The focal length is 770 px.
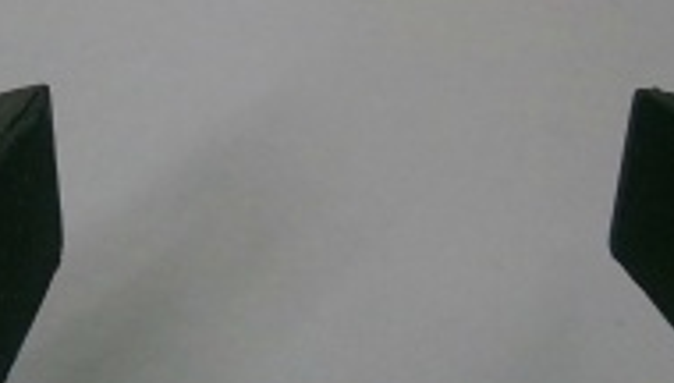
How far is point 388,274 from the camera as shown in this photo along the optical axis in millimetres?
171

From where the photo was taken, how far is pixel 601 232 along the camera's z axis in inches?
7.91

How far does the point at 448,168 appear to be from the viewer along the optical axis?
191 millimetres

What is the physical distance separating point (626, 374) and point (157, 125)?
0.390 feet

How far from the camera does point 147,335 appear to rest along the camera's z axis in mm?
143

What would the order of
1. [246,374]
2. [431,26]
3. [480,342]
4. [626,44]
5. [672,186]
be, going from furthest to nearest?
[626,44], [431,26], [480,342], [246,374], [672,186]

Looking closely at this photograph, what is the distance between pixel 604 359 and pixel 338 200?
7.1 cm

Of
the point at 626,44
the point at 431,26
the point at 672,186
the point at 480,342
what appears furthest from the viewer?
the point at 626,44

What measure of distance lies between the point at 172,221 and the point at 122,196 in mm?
11

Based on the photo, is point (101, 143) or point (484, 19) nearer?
point (101, 143)

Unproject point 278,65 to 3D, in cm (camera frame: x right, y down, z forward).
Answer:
(-1.4, -3.0, 18.4)

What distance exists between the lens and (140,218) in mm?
152

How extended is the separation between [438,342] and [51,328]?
7.9cm

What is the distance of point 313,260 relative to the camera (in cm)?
16.4

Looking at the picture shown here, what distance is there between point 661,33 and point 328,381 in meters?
0.17

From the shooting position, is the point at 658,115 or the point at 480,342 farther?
the point at 480,342

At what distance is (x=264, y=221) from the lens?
0.16 meters

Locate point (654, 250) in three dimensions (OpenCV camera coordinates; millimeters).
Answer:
(38, 7, 98)

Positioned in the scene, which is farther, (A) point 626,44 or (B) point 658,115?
(A) point 626,44

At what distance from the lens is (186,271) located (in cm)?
15.2

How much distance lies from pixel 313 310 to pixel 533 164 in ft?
0.25

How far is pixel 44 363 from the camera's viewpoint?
13.3cm

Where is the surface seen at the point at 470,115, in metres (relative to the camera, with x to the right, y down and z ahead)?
(0.034, -0.020, 0.202)
